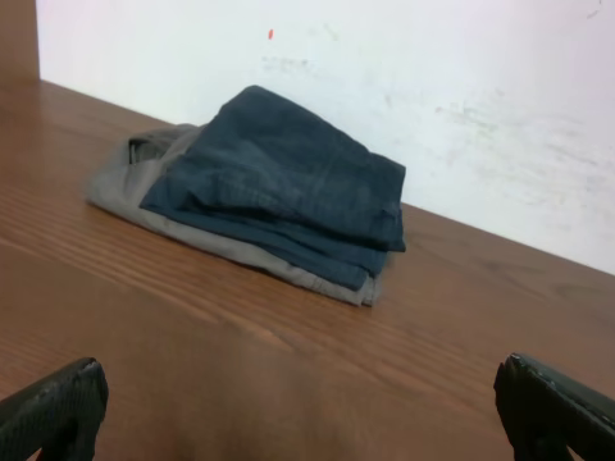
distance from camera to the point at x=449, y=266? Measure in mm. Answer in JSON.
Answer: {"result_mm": 493}
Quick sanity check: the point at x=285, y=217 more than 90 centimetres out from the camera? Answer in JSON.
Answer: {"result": false}
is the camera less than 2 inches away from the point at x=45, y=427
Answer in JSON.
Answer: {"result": false}
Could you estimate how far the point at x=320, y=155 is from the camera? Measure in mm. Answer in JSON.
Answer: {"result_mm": 489}
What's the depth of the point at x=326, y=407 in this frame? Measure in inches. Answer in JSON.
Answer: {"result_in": 11.4}
